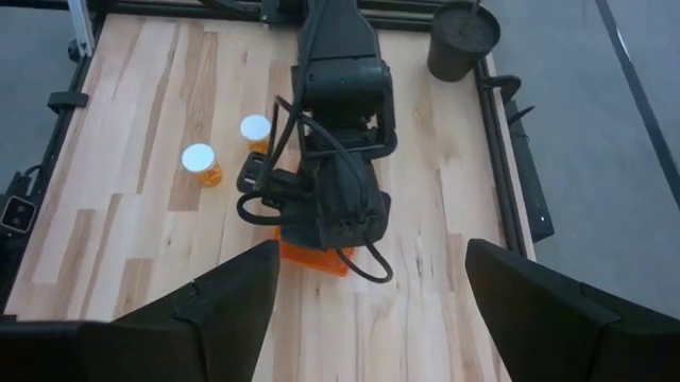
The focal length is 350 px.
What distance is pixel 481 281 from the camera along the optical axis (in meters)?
0.10

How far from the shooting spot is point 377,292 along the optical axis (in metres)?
0.51

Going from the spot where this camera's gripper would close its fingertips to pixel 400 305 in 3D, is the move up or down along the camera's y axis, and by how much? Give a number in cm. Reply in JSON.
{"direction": "down", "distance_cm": 14.6}

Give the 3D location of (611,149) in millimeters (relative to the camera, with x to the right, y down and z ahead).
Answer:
(1363, -221, 1719)

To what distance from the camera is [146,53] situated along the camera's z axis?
638 millimetres

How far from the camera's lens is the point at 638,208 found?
1.59 metres

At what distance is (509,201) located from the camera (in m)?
0.57

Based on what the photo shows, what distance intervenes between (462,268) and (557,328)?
0.49 meters

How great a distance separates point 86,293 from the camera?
18.62 inches

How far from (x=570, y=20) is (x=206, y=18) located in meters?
2.27

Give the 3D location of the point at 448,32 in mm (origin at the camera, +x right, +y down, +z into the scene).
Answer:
(188, -279, 596)

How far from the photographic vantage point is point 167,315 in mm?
60

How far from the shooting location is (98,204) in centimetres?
52.2

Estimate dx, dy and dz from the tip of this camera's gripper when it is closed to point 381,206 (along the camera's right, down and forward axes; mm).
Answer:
(23, -7, 179)

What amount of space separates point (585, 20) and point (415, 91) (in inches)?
84.43

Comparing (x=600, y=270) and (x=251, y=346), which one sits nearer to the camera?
(x=251, y=346)

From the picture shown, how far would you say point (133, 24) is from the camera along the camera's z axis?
0.66 metres

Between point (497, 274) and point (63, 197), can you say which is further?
point (63, 197)

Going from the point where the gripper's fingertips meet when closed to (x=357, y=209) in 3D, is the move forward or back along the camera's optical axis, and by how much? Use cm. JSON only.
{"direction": "forward", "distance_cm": 16.4}

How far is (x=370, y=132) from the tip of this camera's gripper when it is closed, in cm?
19.8

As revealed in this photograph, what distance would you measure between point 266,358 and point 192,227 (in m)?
0.22

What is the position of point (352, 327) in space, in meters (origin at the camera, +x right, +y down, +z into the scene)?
(0.016, 0.190, 0.486)

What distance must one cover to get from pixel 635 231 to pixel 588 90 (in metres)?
0.80

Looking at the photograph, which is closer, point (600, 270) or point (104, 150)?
point (104, 150)

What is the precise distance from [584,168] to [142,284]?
6.216 ft

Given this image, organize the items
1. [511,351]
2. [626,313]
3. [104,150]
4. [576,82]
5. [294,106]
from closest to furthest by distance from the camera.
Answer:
[626,313] → [511,351] → [294,106] → [104,150] → [576,82]

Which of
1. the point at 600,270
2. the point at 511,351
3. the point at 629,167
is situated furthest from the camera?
the point at 629,167
